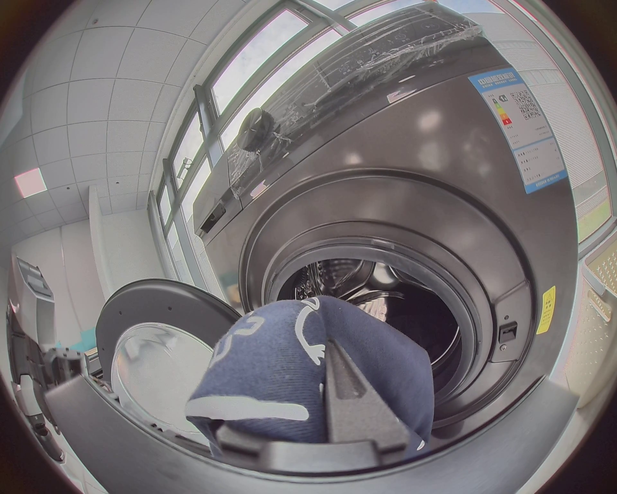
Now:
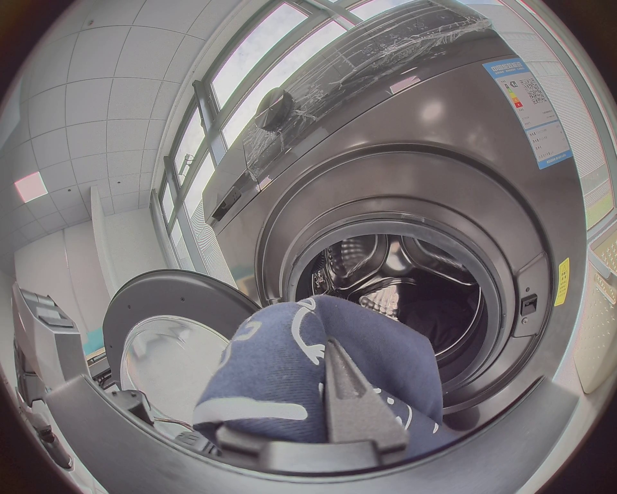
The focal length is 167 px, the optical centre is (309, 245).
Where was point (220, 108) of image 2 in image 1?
[219, 113]
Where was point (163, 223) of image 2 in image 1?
[159, 225]
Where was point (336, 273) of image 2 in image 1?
[325, 283]
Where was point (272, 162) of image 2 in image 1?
[253, 181]
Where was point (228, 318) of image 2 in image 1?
[213, 328]
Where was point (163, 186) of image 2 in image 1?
[161, 188]
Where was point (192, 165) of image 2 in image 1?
[190, 169]
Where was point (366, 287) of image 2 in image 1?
[356, 298]
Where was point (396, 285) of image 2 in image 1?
[384, 297]
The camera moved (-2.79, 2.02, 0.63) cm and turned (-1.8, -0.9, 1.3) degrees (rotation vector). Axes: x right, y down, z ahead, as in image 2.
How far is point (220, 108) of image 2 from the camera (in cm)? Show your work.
Same point in image 1: (219, 113)
Lens distortion: too large to triangulate
Depth ≈ 129.7 cm
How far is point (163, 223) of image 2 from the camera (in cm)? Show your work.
Same point in image 1: (159, 225)
Lens distortion: too large to triangulate
Depth ≈ 286.1 cm
